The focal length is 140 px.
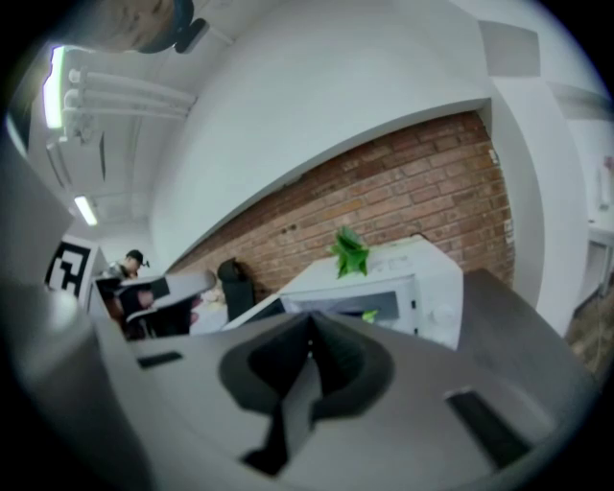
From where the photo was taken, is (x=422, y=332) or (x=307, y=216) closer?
(x=422, y=332)

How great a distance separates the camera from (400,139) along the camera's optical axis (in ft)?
1.534

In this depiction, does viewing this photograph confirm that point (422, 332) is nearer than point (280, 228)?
Yes

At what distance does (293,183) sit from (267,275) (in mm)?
626

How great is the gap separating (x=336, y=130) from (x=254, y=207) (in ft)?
2.134

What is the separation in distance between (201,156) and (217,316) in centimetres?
133.1

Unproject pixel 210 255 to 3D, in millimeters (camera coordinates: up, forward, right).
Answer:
(-132, 1308, -1010)

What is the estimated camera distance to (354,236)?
0.374 metres

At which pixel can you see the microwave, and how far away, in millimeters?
(422, 279), 208 millimeters

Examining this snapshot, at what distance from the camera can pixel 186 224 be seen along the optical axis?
3.895 feet

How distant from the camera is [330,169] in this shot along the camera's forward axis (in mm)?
629

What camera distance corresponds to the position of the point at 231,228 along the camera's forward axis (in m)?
1.041

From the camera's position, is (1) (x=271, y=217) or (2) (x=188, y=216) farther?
(2) (x=188, y=216)

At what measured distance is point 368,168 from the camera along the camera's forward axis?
1.826ft

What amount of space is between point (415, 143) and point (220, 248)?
152.1 centimetres

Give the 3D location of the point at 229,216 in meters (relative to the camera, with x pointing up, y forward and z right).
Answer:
(0.176, 0.879, -0.528)

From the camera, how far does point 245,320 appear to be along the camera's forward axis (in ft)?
0.948

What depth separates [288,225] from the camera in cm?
79.8
